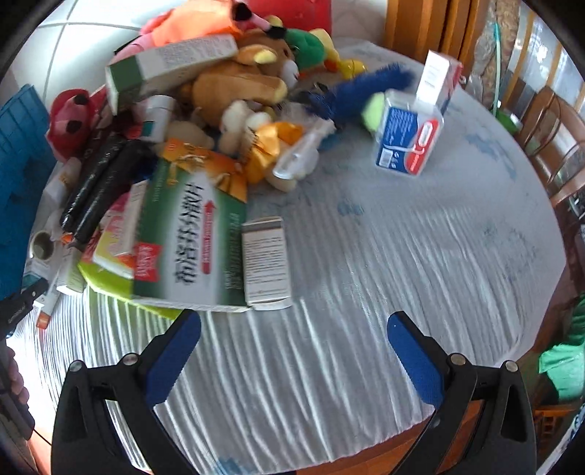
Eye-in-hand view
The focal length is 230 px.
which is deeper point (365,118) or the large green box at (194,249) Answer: point (365,118)
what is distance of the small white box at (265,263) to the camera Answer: roughly 153 mm
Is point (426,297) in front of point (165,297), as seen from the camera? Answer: no
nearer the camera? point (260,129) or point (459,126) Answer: point (260,129)
